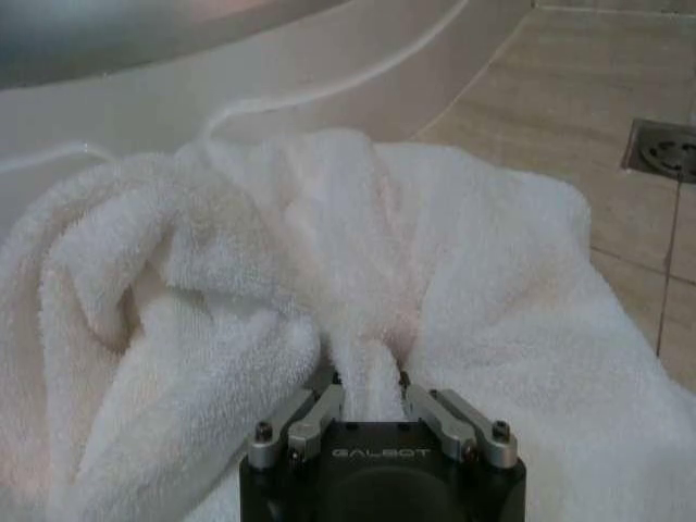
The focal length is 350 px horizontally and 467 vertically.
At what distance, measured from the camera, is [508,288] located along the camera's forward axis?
188mm

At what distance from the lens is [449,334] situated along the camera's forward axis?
0.607 ft

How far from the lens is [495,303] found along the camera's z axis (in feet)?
0.612

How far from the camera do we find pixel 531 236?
201 millimetres

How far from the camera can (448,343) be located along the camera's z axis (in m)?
0.185

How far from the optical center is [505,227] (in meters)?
0.204

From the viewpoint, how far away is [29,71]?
0.265 m
